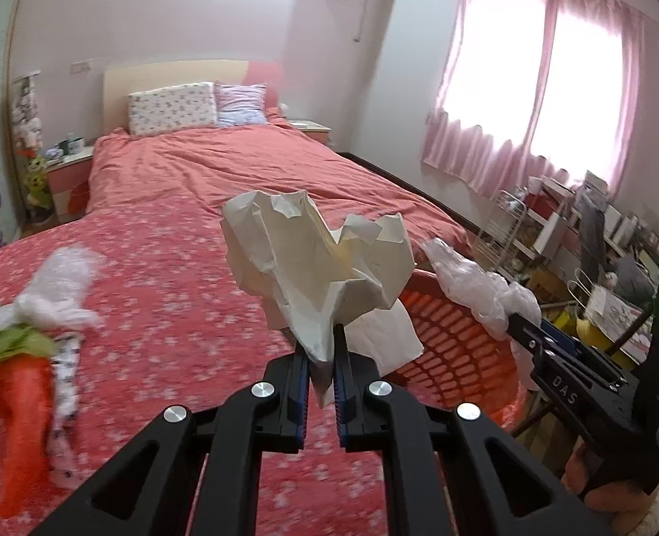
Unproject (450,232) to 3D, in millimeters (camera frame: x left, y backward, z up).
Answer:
(-520, -1141, 150)

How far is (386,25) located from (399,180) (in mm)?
1826

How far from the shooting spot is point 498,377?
0.326 m

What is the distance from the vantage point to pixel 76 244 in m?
0.293

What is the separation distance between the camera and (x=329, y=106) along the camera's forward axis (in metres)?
2.702

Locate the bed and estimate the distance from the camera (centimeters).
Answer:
(175, 277), 29.7 centimeters

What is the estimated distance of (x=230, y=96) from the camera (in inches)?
73.82

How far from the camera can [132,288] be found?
0.878ft

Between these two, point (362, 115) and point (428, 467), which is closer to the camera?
point (428, 467)

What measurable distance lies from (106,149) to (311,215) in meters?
1.931

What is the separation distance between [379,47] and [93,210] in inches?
121.56

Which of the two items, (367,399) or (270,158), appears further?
(270,158)

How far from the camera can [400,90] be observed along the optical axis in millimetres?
2450

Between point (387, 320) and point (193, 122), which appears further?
point (193, 122)

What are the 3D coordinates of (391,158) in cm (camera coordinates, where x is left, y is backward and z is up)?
(-65.8, -282.7, 115.2)

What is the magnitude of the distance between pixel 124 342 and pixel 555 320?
6.638ft

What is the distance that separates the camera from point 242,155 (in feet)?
4.736

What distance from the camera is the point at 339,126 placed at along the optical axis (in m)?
2.945
